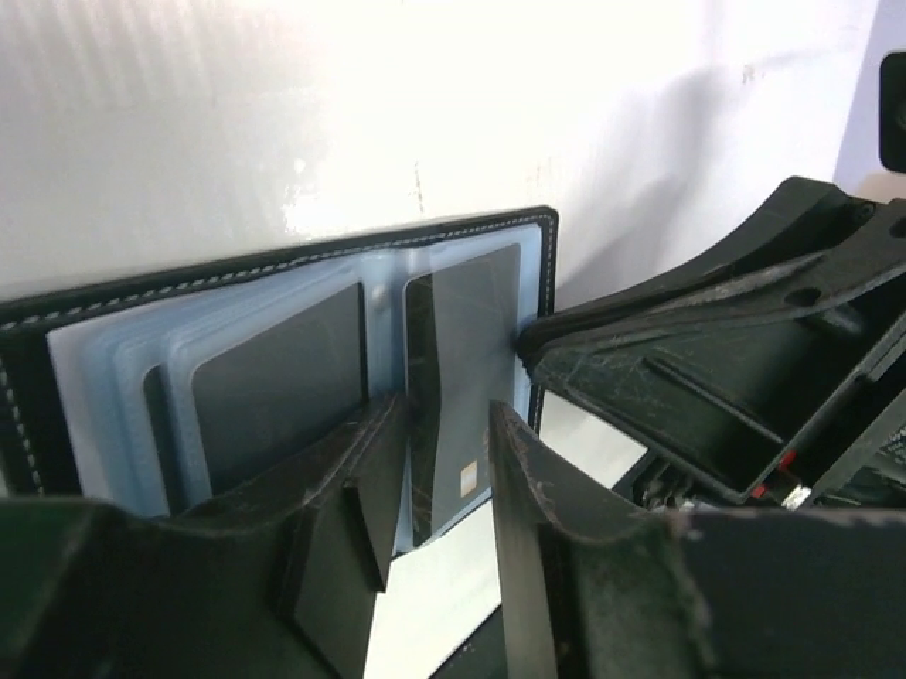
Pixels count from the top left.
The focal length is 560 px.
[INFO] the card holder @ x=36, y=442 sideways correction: Left 0.064 m
